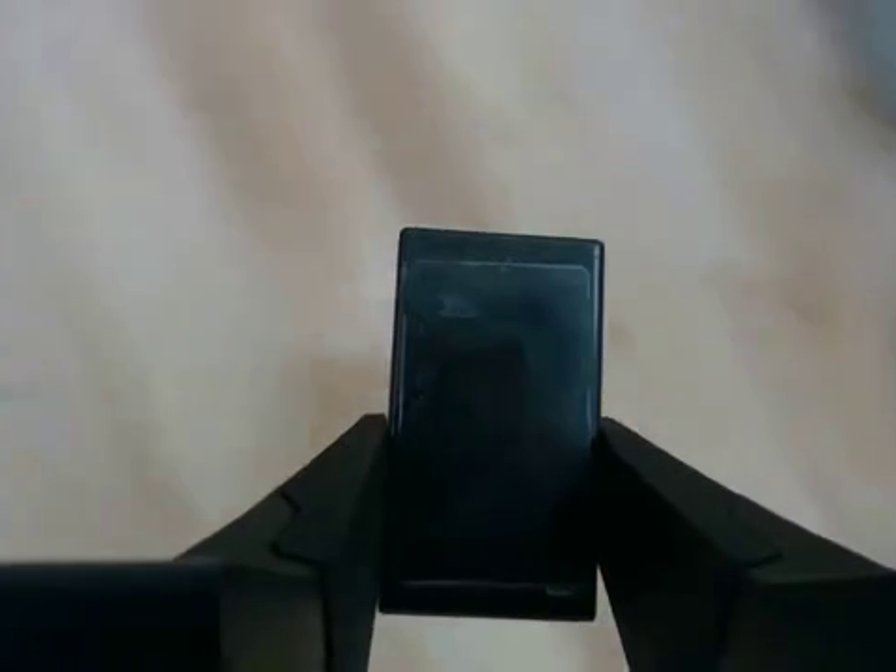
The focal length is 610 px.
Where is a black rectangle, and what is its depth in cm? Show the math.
Location: (493, 404)
Edges: (487, 614), (504, 236)
Size in pixels = sqrt((504 - 487)^2 + (614 - 236)^2) = 378 px
Real size: about 5.7 cm
Distance = focal length * real size / size in pixels = 610 * 5.7 / 378 = 9.2 cm
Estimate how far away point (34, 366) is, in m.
0.16
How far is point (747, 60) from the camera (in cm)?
24.1
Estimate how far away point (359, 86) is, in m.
0.19
